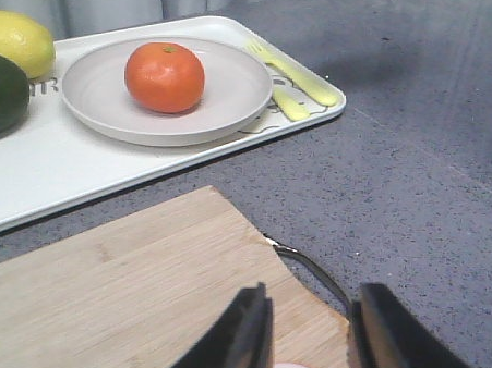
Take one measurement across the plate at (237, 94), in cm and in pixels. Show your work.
Actual size ≈ 19.0 cm
Opposite edges: (62, 92), (271, 92)
Size in pixels = 271 − 62 = 209 px
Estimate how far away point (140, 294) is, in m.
0.332
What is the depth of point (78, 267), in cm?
34.4
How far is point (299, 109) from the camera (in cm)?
54.0
